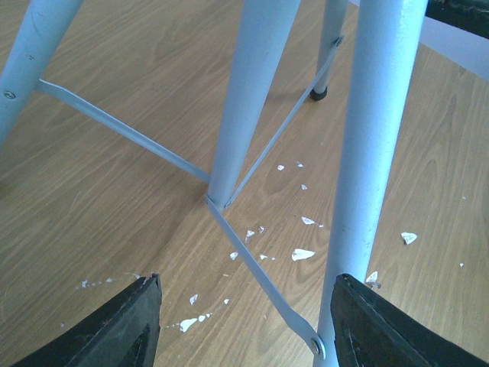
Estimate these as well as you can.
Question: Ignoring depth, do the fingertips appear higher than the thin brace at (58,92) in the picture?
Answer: No.

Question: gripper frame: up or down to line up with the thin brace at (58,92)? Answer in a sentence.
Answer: The gripper should go up.

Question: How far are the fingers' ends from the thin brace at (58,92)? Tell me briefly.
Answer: Approximately 301 millimeters.

